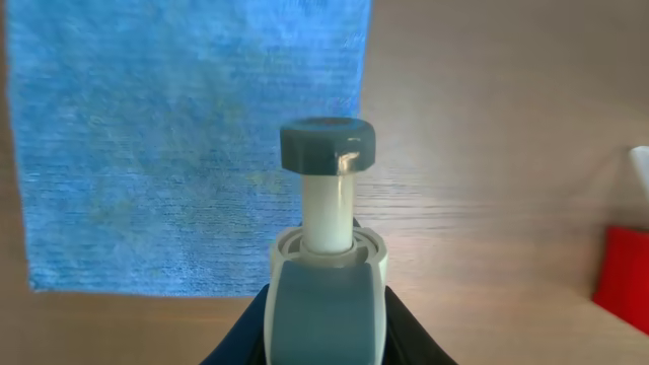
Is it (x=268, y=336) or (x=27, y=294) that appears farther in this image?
(x=27, y=294)

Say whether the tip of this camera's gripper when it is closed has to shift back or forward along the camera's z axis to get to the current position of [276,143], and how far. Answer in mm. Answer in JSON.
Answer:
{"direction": "forward", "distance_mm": 204}

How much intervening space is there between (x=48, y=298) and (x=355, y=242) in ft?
1.18

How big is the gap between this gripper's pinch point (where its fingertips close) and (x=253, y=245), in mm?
223

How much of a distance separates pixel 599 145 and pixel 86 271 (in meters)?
0.51

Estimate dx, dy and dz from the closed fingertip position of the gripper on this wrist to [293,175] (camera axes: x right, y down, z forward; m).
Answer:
(-0.022, -0.043, 0.208)

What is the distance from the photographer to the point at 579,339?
1.133 feet

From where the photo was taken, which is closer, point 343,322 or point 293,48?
point 343,322

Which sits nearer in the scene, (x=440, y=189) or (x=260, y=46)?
(x=260, y=46)

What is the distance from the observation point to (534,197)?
32.4 centimetres

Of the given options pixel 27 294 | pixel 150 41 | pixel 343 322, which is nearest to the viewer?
pixel 343 322

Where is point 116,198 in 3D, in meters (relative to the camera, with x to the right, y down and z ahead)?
(-0.184, 0.013, 0.298)

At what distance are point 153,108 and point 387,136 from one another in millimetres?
213

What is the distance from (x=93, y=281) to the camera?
30.6 cm

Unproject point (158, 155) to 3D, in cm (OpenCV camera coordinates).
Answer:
(-14.4, -2.6, 29.6)

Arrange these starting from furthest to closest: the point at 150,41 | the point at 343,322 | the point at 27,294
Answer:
the point at 27,294
the point at 150,41
the point at 343,322

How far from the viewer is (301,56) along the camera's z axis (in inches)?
11.49

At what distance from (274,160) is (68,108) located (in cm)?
18.6

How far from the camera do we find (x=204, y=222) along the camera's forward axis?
1.000ft

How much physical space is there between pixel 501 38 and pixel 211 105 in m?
0.27

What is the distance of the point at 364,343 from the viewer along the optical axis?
6.7 cm

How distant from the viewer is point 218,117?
0.967 ft

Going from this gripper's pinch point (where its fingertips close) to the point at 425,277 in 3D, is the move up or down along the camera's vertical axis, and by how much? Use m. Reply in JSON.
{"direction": "down", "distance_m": 0.057}

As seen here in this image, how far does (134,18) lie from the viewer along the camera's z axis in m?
0.28

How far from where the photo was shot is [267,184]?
0.998 ft

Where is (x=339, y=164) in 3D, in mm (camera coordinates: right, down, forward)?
(4, -4, 68)

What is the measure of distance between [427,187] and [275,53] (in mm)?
188
